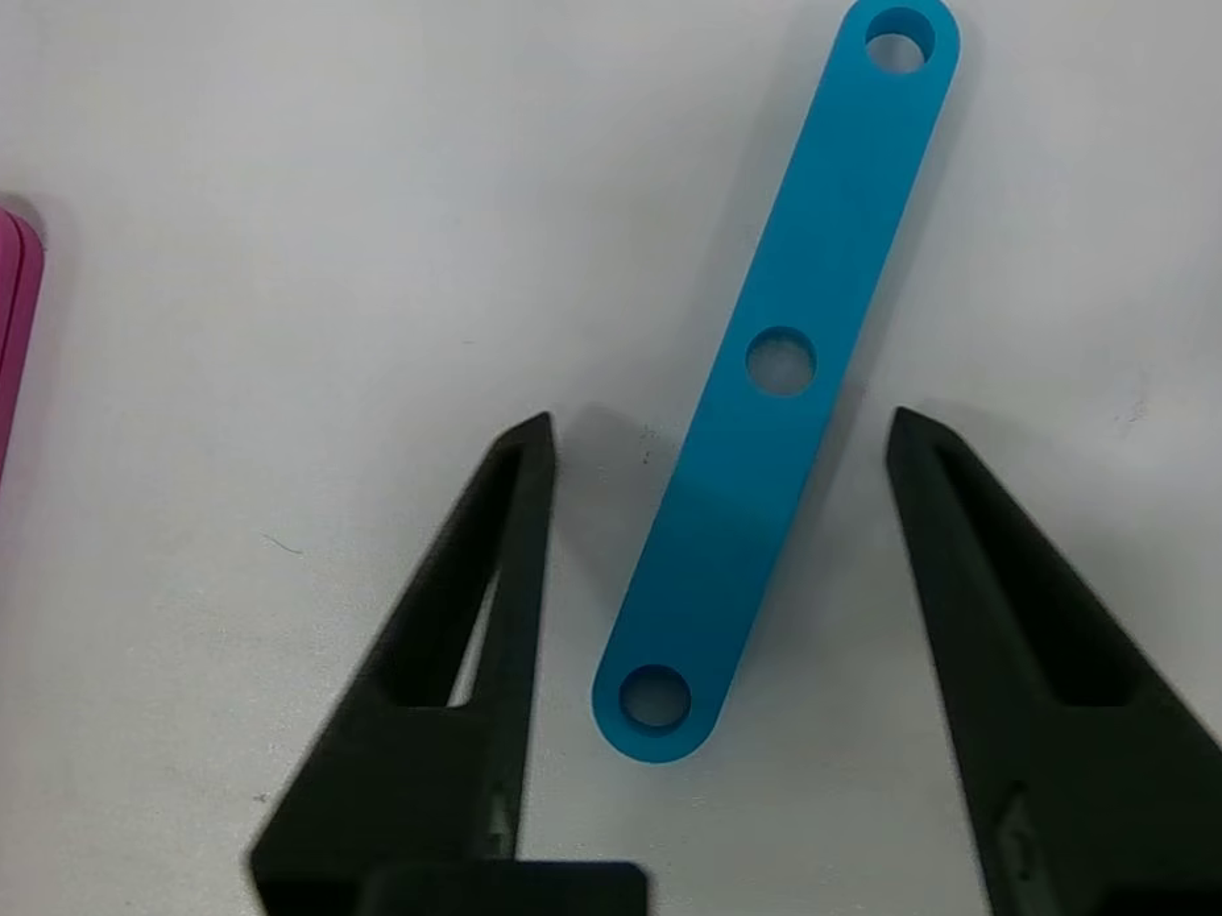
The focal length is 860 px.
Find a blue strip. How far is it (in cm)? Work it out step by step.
Location: (775, 381)
Edges: (717, 353), (836, 398)
Span in the image = √((836 − 717)² + (398 − 353)²) = 127 px
Real span ≈ 1.8 cm
Depth = focal length × real span / span in the image = 860 × 1.8 / 127 = 12.2 cm
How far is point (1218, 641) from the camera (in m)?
0.12
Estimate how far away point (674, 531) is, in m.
0.12
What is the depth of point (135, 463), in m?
0.13
